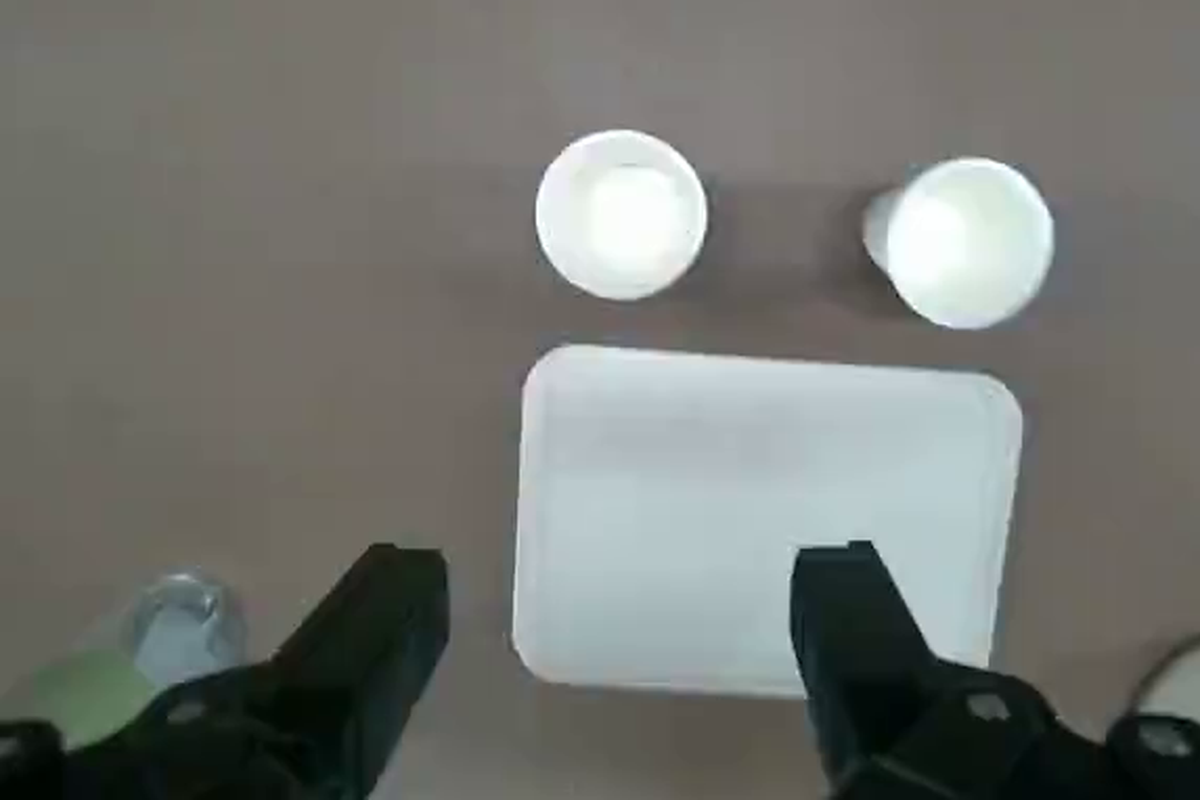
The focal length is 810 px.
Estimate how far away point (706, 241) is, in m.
0.488
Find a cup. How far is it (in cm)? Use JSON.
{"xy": [960, 239], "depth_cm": 42.7}
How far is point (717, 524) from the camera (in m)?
0.506
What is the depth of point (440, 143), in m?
0.479
